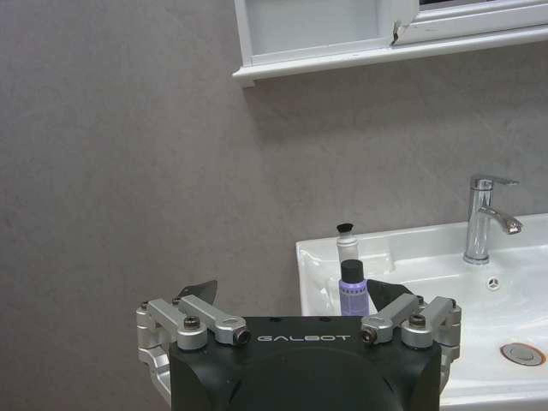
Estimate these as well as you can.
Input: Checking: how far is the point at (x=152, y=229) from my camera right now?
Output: Its depth is about 82.3 cm.
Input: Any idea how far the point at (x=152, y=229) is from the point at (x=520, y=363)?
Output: Approximately 81.4 cm.
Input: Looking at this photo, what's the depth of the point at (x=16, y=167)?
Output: Looks like 79.6 cm.
